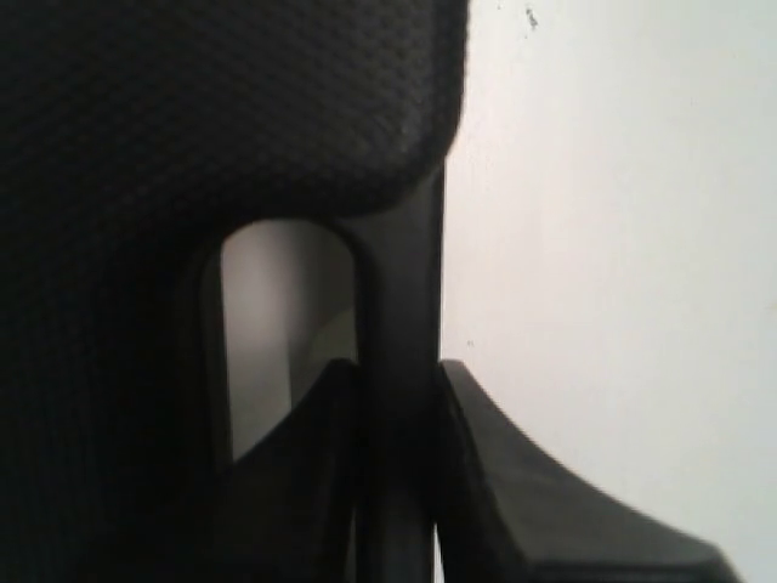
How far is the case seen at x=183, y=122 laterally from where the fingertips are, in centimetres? 3 cm left
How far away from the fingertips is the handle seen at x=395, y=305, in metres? 0.04 m
